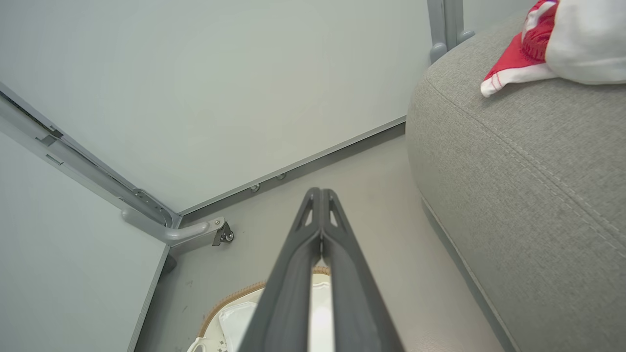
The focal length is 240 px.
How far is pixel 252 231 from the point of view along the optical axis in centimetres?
74.9

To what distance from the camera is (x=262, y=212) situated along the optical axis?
78.6cm

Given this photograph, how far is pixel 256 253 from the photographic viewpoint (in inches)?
26.92

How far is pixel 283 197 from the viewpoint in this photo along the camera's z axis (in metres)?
0.796

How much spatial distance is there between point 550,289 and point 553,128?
127 millimetres

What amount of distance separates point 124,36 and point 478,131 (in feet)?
2.173

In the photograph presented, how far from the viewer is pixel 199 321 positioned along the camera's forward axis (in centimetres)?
61.6

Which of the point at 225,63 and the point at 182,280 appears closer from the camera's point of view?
the point at 225,63

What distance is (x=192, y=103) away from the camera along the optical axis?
600mm

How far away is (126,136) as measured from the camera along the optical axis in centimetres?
64.0

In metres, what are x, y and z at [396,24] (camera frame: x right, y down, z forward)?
(0.188, -0.337, 0.530)

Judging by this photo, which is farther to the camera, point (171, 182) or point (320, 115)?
point (171, 182)

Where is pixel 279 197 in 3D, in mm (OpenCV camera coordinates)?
(-109, 76, 799)

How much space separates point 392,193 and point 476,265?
33.4 centimetres

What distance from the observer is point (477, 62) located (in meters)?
0.277

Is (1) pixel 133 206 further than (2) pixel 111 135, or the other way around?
(1) pixel 133 206

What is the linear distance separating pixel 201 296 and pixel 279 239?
0.890 feet
